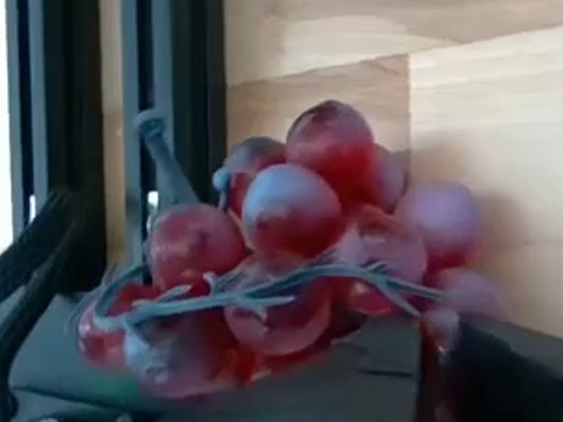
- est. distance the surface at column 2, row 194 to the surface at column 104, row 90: 7 cm
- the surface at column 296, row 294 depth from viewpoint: 10 cm
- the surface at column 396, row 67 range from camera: 16 cm
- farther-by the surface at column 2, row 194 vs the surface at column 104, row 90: 4 cm
